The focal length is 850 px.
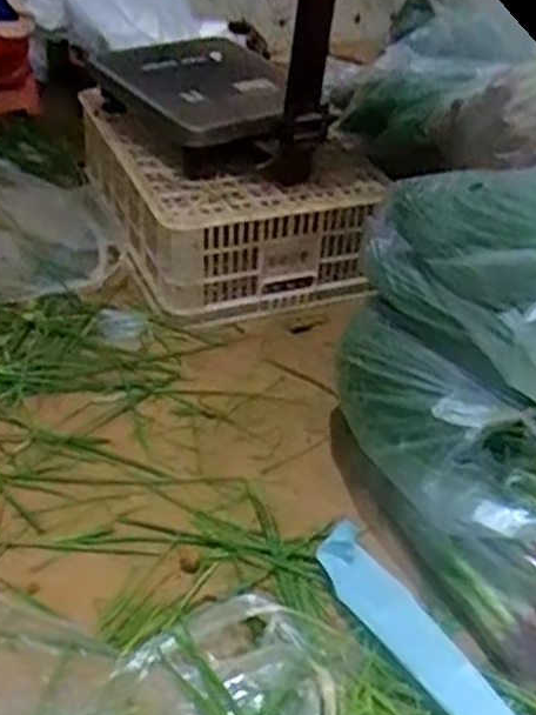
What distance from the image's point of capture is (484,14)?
1.363 m

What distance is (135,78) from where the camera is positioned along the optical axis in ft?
4.402

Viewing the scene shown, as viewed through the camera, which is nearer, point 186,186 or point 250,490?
point 250,490

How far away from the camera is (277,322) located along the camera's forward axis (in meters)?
1.318

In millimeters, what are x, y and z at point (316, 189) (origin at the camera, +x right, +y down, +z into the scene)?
(76, -260, 1313)

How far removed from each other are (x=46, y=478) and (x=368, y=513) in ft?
1.259

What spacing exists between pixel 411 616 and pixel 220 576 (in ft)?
0.675

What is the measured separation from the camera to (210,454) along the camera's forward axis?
1071mm

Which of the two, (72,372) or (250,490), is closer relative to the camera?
(250,490)

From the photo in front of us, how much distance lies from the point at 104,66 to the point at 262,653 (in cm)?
93.2

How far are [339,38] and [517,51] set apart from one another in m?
0.958

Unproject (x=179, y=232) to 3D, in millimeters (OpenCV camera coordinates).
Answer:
(-124, -175, 1189)

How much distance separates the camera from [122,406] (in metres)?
1.124

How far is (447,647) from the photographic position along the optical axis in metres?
0.831

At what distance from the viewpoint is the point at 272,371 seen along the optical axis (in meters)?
1.321

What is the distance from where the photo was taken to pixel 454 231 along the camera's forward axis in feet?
2.922

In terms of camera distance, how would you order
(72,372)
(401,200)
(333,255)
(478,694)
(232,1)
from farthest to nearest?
(232,1), (333,255), (72,372), (401,200), (478,694)

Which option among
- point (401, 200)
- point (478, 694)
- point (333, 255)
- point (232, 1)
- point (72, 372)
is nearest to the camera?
point (478, 694)

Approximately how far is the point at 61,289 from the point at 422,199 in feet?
2.124

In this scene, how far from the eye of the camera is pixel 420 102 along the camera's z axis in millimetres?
1333

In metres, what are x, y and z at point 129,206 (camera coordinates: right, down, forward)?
(-0.212, -0.232, 1.307)

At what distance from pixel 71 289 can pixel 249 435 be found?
0.421m

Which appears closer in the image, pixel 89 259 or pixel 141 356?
pixel 141 356
